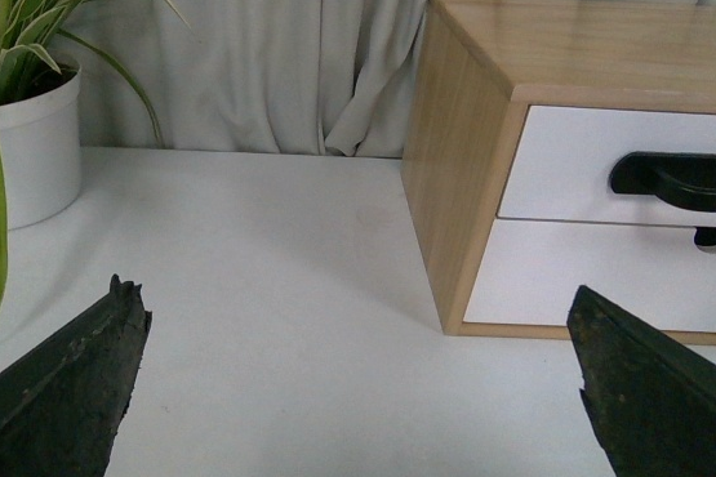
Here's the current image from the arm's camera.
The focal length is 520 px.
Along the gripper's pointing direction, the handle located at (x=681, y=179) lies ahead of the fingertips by 7 in.
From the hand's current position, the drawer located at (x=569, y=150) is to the right.
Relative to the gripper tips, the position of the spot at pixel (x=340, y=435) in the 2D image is lower.
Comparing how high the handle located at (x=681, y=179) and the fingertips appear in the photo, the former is higher.
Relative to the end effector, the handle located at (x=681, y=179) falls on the right.
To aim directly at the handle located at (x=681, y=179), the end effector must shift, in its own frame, down.
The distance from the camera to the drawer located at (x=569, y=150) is 12 in.
